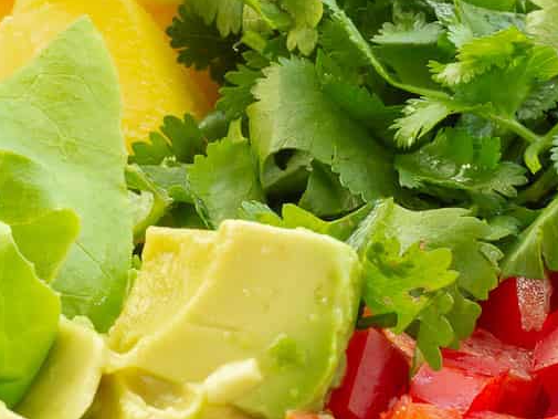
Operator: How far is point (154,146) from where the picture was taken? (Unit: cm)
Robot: 43.8 cm
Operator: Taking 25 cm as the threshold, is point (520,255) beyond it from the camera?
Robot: yes
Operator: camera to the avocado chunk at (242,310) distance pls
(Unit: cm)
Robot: 38.8 cm
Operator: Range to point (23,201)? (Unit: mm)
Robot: 399 mm
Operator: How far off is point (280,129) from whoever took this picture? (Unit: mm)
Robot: 425 mm
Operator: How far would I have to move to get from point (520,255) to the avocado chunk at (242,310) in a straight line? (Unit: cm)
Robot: 4.5 cm
